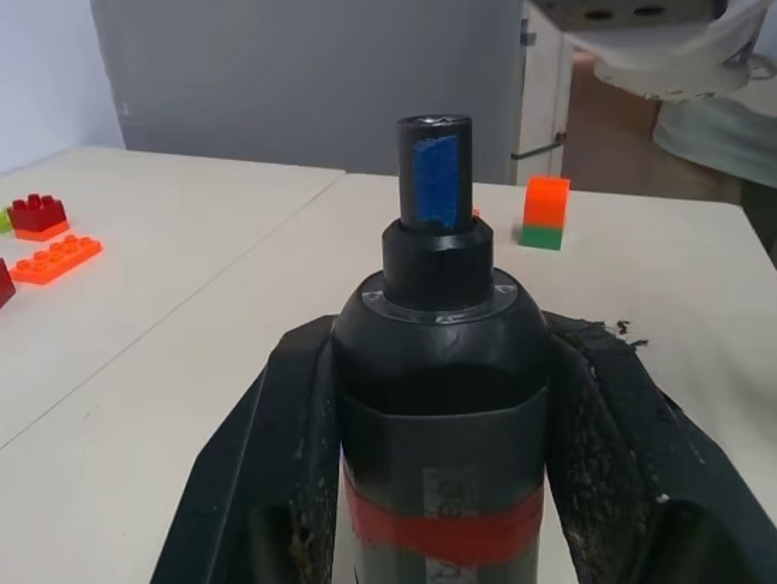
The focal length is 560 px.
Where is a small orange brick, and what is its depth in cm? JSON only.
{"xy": [547, 193], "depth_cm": 45.5}
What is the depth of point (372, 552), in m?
0.09
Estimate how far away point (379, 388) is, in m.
0.08
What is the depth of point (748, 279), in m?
0.39
